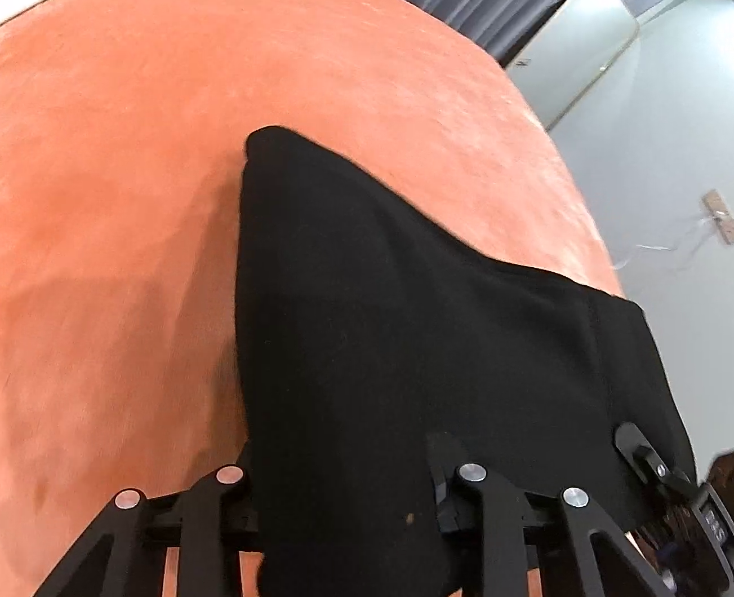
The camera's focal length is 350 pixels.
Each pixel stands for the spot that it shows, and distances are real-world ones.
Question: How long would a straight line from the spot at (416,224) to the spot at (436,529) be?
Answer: About 7.5 in apart.

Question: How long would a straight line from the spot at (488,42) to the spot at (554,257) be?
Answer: About 72.5 in apart.

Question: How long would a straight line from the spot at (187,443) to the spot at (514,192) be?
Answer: About 17.5 in apart.

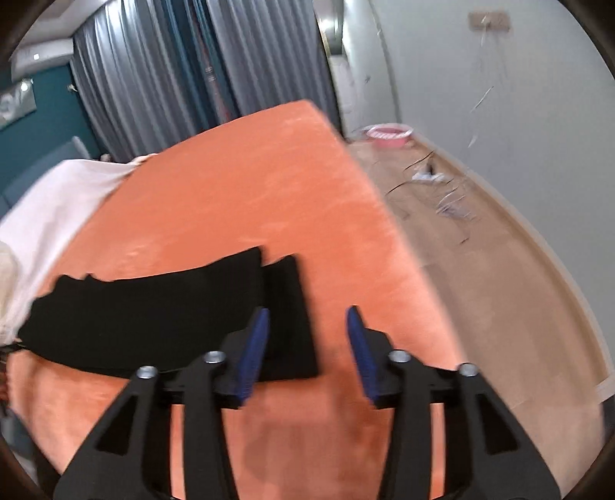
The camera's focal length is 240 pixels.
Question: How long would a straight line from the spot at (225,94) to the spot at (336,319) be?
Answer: About 80.8 in apart.

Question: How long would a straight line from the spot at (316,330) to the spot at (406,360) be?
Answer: About 4.4 in apart.

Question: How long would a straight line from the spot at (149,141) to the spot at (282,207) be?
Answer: About 91.1 in apart.

